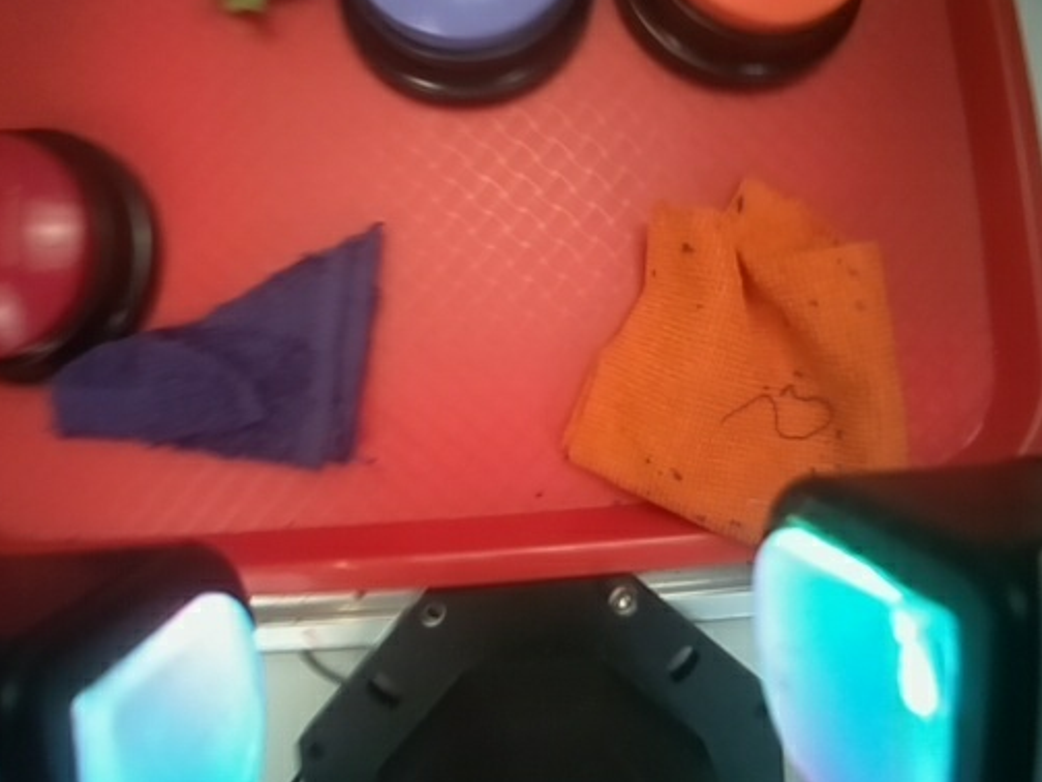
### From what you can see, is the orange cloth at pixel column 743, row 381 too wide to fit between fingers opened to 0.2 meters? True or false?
false

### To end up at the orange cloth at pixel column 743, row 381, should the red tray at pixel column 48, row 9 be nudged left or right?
right

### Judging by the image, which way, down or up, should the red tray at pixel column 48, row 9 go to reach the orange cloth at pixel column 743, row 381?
down

